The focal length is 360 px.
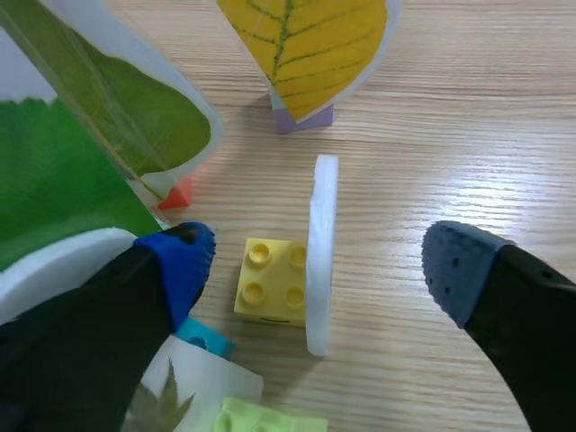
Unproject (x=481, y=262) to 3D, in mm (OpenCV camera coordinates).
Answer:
(53, 11, 98)

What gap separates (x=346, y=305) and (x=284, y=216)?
52 millimetres

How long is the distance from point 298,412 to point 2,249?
11.4 cm

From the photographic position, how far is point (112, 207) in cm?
9.4

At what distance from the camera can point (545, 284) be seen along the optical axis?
80mm

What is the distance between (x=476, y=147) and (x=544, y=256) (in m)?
0.063

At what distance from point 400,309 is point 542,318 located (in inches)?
2.91

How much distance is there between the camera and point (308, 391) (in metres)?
0.141

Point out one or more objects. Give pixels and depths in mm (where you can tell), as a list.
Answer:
- teal brick [202,338]: 127 mm
- white leaf card [320,244]: 95 mm
- yellow leaf card [305,53]: 144 mm
- light-green brick [260,419]
- green leaf card [117,108]: 109 mm
- yellow brick [267,282]: 140 mm

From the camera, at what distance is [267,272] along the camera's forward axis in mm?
141

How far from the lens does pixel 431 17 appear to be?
0.227m

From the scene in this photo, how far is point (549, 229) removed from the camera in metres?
0.163

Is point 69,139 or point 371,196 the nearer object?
point 69,139

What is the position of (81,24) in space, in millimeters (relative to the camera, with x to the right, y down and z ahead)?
(-51, -49, 85)

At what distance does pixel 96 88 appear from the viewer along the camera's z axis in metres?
0.101

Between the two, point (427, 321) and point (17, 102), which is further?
point (427, 321)

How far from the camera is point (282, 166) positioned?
0.186 m

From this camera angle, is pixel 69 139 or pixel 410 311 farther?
pixel 410 311
